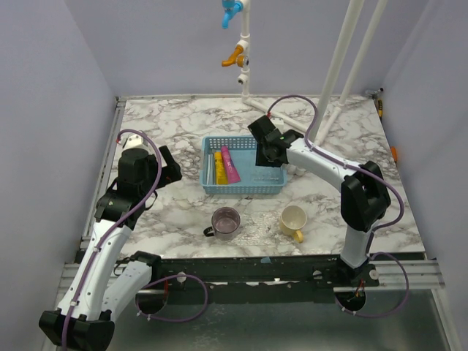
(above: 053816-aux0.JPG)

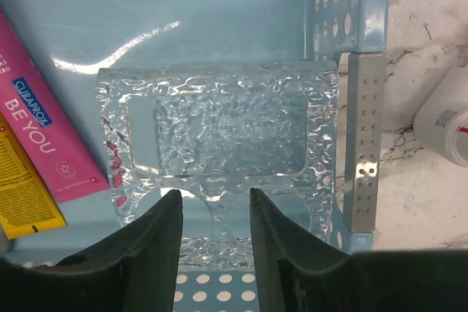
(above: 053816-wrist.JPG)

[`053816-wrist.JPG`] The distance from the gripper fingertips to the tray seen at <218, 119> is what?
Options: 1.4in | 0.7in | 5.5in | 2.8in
1.4in
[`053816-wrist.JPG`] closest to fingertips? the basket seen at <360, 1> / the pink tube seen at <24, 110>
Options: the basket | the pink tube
the basket
